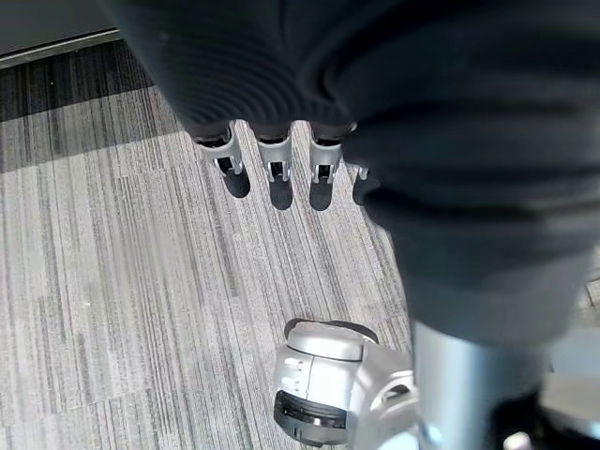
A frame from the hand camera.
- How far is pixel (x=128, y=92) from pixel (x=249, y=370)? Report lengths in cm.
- 65 cm
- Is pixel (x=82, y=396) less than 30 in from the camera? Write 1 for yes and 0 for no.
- 1
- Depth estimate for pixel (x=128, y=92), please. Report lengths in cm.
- 65 cm
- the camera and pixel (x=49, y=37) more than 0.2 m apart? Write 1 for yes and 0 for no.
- 1
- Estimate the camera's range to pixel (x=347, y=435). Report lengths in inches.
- 10 in
